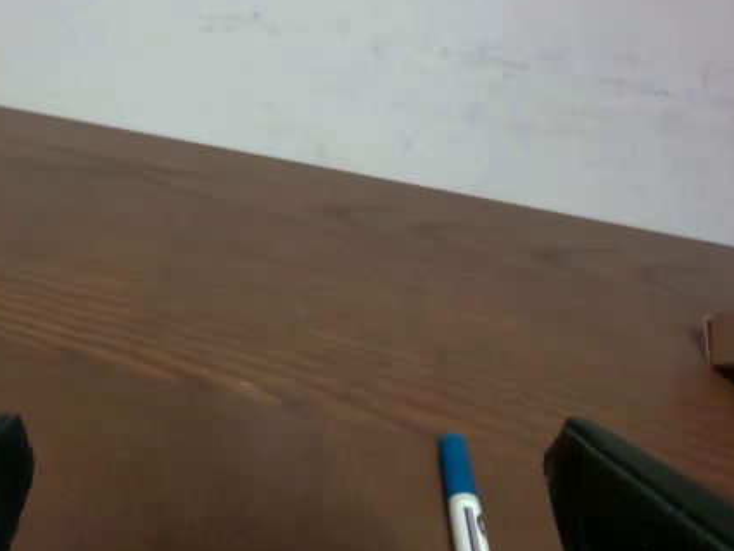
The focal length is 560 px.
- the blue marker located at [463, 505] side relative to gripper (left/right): right
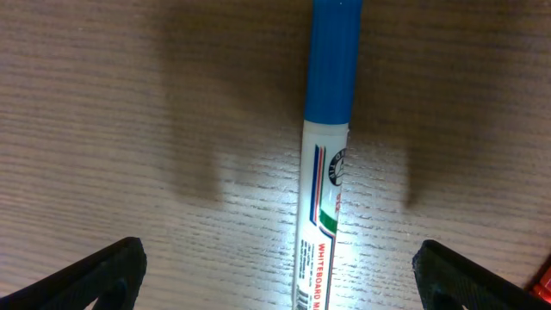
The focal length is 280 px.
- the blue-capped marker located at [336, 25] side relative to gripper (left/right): right
